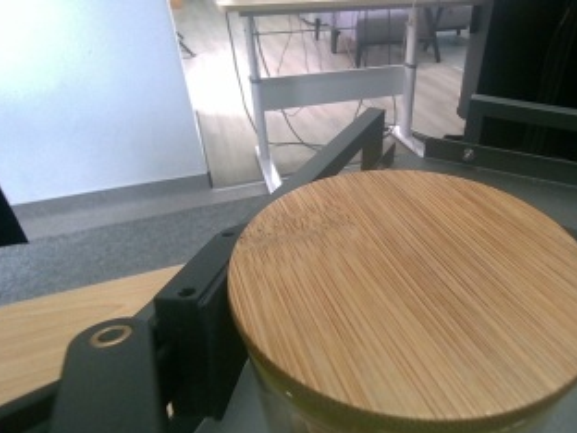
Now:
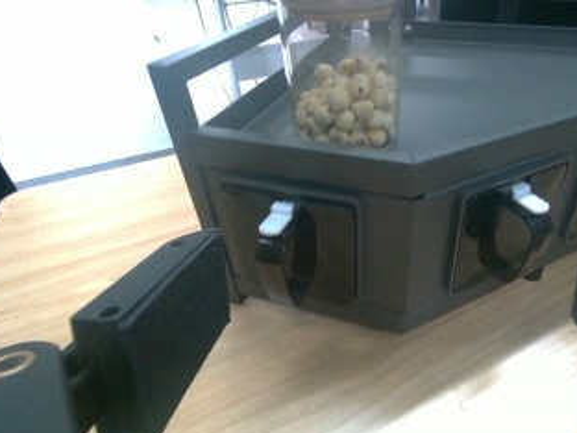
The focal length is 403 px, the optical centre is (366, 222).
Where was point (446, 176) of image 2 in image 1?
out of view
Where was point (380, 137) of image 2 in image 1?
out of view
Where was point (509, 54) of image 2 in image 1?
out of view
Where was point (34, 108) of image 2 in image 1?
[52, 127]
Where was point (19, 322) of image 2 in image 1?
out of view
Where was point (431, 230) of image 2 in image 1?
out of view
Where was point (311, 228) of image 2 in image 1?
out of view
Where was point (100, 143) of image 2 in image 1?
[115, 165]
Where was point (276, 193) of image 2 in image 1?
out of view
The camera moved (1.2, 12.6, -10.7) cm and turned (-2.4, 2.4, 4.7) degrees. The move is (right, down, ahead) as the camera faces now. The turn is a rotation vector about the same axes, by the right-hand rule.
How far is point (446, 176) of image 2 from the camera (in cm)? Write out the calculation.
Match in image 1: out of view, so can't triangulate
Depth: about 18.2 cm
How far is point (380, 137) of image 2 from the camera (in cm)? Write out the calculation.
Match in image 1: out of view, so can't triangulate
Depth: about 20.9 cm
